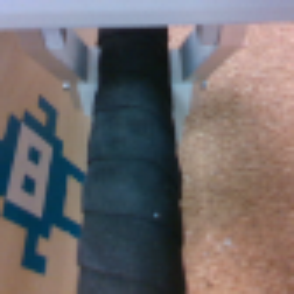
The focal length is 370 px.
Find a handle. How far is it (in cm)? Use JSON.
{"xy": [131, 176], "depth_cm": 11.0}
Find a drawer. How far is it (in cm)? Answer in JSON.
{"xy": [36, 106], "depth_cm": 15.2}
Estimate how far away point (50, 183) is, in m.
0.156
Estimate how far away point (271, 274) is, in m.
0.224
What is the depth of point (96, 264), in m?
0.102
